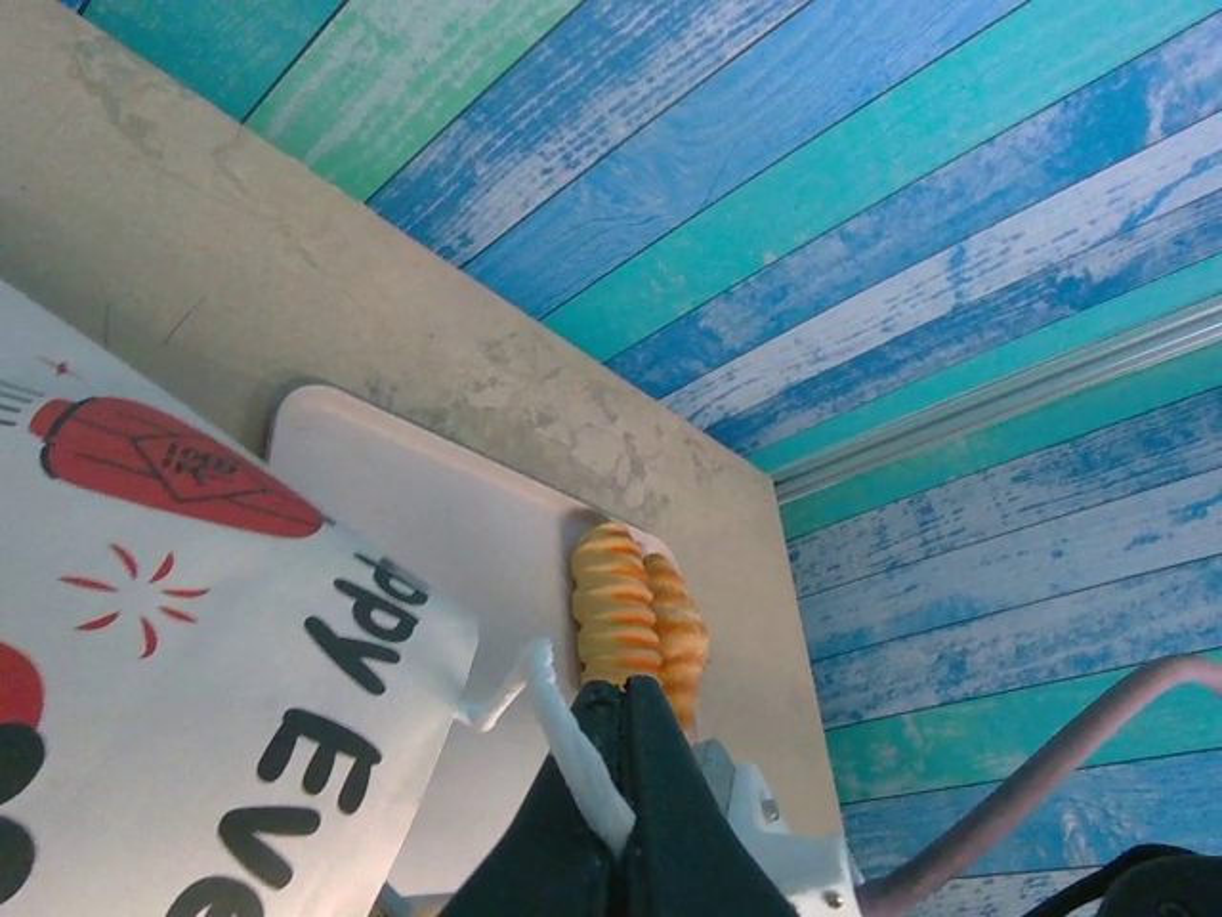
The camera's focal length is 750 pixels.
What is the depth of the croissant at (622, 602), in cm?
56.5
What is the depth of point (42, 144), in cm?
35.7
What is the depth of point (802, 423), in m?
0.900
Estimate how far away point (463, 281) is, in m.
0.588
